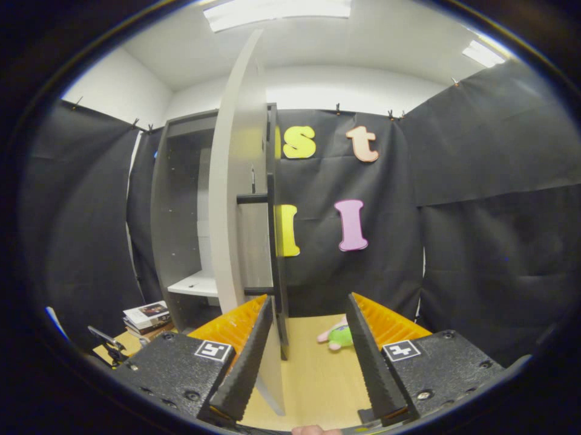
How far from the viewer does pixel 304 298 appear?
3.091 feet

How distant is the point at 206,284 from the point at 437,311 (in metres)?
1.13

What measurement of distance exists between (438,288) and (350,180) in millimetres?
823

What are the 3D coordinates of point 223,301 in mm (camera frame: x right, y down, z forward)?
(-53, 72, 130)

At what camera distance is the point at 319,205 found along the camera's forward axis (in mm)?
969

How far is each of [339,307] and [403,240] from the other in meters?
0.54

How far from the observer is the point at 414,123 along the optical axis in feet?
2.58

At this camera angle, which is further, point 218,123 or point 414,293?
point 414,293

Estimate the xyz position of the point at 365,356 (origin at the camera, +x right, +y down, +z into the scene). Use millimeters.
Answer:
(37, 82, 70)

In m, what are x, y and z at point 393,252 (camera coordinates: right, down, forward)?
(0.529, 0.205, 0.894)

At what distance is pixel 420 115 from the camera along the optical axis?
0.72m

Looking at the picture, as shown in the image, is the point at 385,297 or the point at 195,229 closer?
the point at 195,229

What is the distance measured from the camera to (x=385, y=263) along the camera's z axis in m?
0.90

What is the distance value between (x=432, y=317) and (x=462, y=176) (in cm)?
87.9

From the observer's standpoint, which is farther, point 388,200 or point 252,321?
point 388,200

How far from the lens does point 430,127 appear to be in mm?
692

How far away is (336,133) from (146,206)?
3.881 feet

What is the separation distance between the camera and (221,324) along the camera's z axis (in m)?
0.10

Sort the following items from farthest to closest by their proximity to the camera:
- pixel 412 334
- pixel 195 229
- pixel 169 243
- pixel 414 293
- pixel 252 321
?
pixel 414 293, pixel 195 229, pixel 169 243, pixel 252 321, pixel 412 334

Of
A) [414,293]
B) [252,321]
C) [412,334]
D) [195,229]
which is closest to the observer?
[412,334]

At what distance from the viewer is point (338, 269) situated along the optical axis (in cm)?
93.3

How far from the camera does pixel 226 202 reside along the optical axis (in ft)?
0.44

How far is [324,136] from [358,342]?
1.09 m
